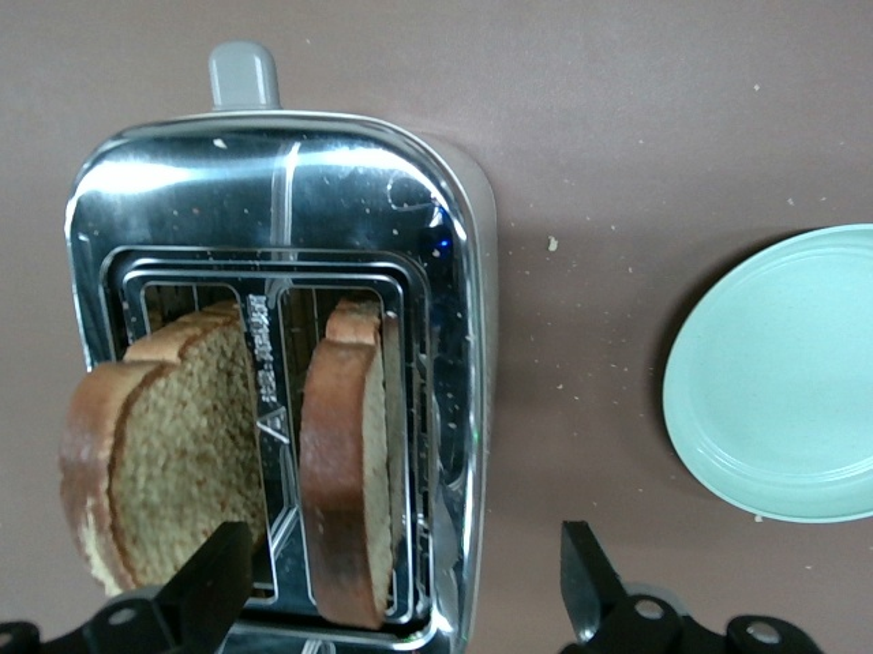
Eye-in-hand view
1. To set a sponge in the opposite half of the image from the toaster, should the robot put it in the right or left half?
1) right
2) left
1
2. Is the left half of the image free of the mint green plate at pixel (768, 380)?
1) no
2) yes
2
